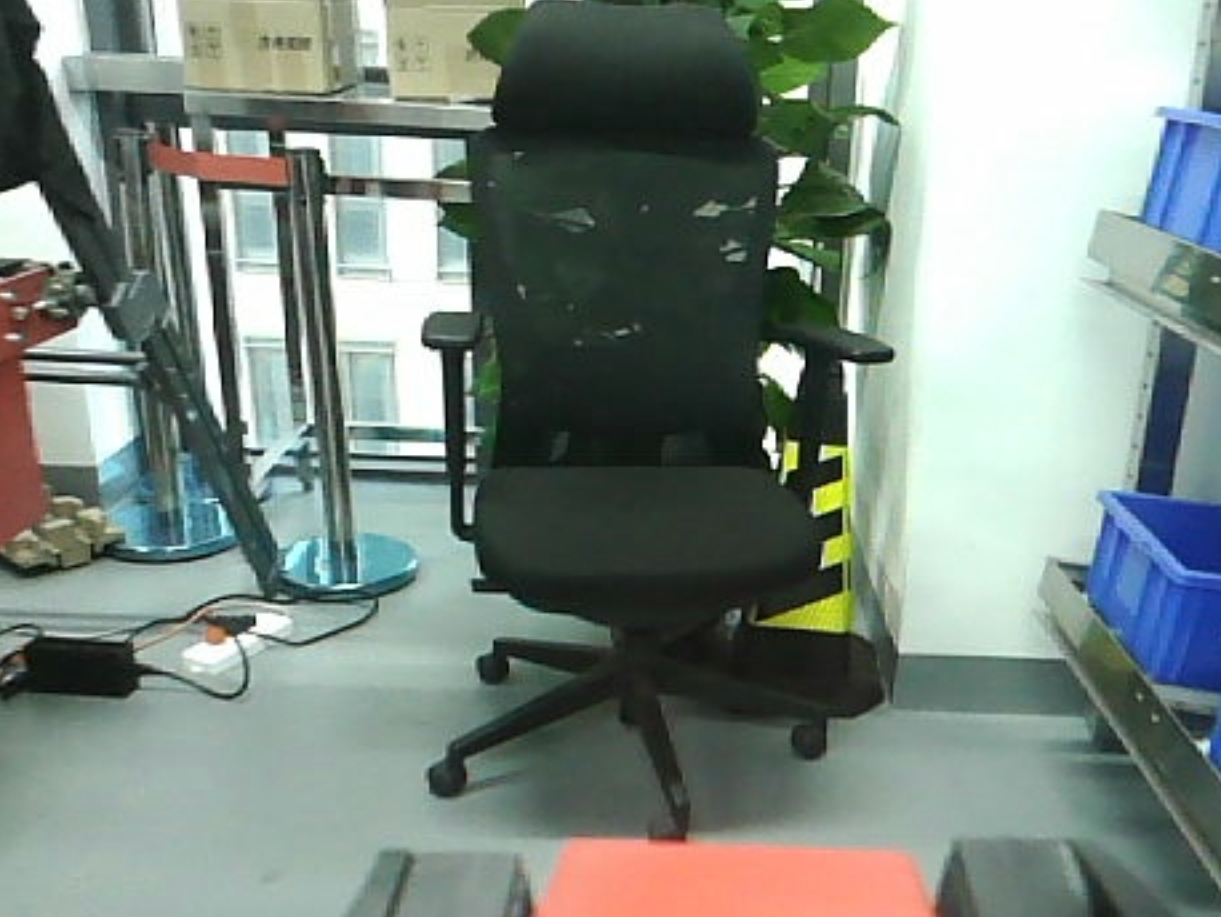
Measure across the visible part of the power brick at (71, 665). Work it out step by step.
Physical size ~ 18.9 cm
Opposite edges: (26, 663), (138, 670)
Size in the image = sqrt((138 - 26)**2 + (670 - 663)**2) = 112 px
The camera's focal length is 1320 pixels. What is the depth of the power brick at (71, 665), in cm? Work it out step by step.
Distance = focal length * physical size / size in the image = 1320 * 18.9 / 112 = 222.7 cm
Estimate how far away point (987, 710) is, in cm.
231.3
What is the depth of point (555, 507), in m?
1.924
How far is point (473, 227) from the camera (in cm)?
220.0
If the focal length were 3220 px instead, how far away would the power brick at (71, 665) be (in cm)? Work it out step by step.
Distance = focal length * physical size / size in the image = 3220 * 18.9 / 112 = 543.4 cm
